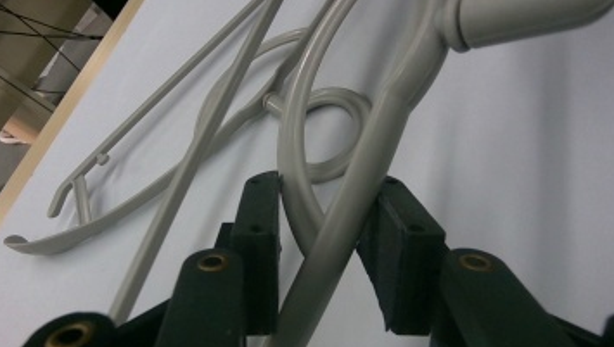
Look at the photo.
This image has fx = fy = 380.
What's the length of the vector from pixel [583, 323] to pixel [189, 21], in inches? 15.3 in
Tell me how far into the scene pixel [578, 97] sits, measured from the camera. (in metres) 0.179 m
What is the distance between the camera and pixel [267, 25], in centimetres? 27.6 cm
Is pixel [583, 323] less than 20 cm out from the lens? yep
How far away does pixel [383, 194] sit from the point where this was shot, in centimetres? 9.3 cm
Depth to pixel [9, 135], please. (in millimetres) 1809 mm
